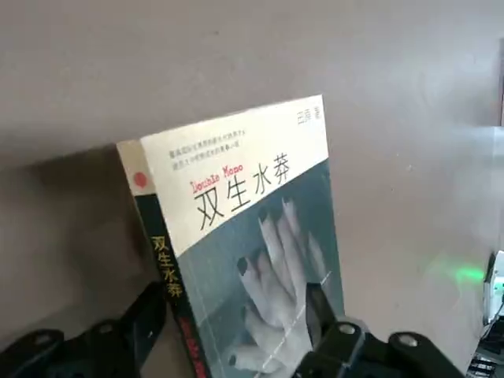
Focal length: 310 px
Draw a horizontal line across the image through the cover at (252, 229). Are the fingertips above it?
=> no
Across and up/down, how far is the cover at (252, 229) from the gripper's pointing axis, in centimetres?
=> 0.7 cm right / 2.9 cm up
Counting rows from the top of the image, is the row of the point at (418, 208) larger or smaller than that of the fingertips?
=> smaller
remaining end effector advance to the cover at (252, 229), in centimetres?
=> 1.8 cm
